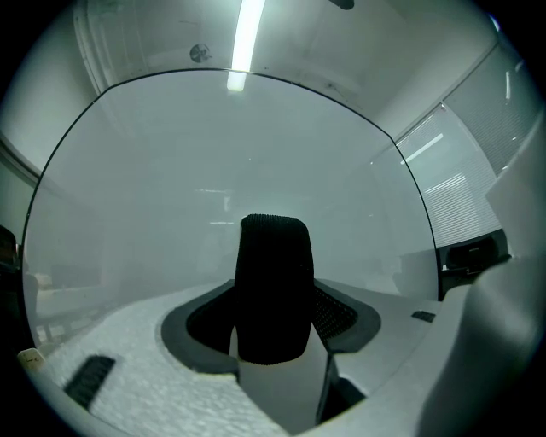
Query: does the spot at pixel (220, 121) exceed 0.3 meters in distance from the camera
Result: No
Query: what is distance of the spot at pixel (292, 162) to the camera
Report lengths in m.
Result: 0.161 meters
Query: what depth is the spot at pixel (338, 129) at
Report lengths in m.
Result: 0.241 meters
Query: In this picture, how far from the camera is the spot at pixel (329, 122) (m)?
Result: 0.240 meters
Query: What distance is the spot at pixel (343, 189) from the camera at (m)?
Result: 0.177 meters
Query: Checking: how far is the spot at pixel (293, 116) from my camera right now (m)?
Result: 0.201 meters
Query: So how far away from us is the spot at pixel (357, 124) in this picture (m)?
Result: 0.312 meters
